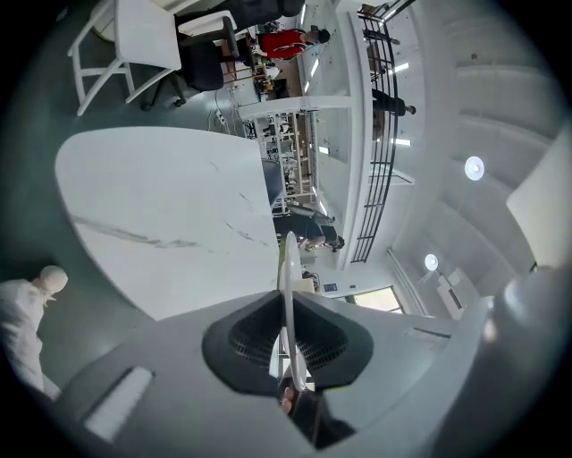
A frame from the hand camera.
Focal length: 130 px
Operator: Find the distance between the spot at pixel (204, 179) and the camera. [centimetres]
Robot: 18.6 centimetres
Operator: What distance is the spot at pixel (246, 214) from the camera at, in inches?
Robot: 14.5 inches
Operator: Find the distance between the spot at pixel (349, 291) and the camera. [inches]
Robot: 167.5 inches
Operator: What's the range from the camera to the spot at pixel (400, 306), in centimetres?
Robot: 350.0 centimetres
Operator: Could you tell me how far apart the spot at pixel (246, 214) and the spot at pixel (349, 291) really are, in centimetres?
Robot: 513.0 centimetres
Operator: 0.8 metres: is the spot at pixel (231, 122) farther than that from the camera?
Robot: yes
